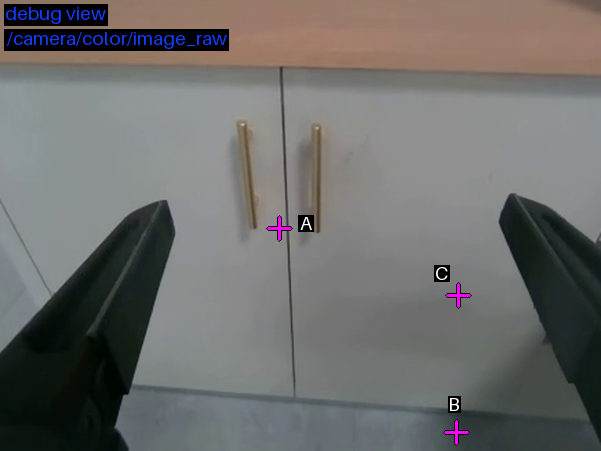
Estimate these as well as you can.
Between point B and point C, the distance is 16.9 inches.
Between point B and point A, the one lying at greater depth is point B.
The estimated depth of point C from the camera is 25.0 inches.
